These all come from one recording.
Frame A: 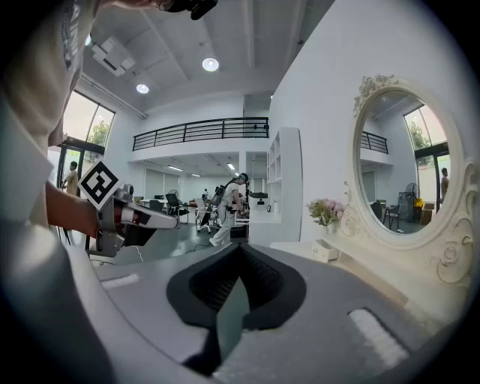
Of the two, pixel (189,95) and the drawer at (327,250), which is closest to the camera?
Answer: The drawer at (327,250) is closer to the camera.
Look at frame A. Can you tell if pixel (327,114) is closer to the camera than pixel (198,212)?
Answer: yes
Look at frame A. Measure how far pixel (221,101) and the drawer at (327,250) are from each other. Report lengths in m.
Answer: They're about 4.65m apart.
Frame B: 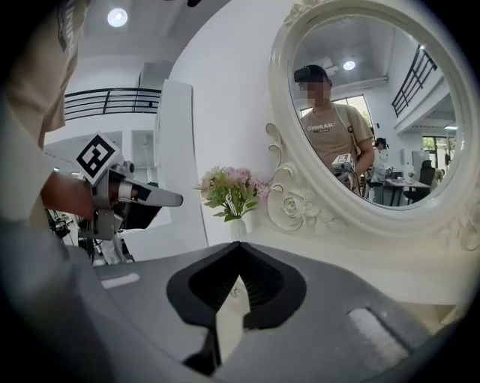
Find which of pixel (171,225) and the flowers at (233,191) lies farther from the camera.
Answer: Pixel (171,225) is deeper.
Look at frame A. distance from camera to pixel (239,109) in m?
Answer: 3.43m.
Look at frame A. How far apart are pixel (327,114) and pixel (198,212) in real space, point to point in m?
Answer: Somewhere around 2.87m.
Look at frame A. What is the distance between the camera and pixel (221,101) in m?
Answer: Its depth is about 3.45m.
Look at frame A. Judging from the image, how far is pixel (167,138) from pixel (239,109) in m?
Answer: They're about 2.76m apart.
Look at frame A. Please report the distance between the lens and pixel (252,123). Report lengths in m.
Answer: It's 3.36m away.
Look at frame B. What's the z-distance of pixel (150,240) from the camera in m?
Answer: 0.61m, roughly.
